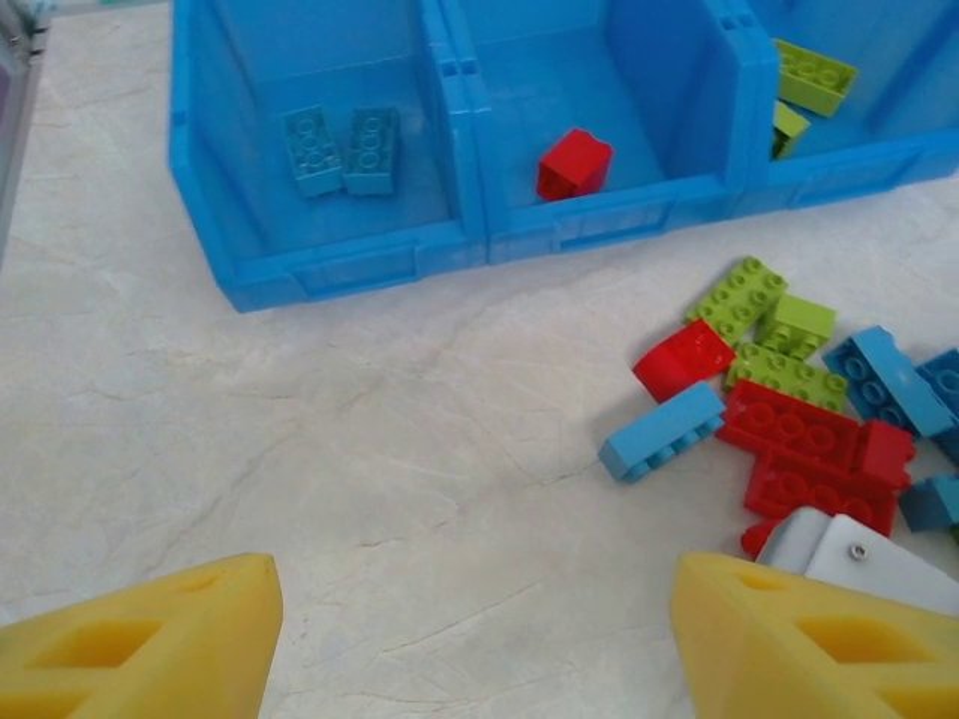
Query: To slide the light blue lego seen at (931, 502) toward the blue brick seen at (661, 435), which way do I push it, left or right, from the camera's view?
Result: left
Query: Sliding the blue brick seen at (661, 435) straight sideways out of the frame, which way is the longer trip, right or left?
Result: left
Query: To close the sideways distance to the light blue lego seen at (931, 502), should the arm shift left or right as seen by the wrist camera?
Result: right
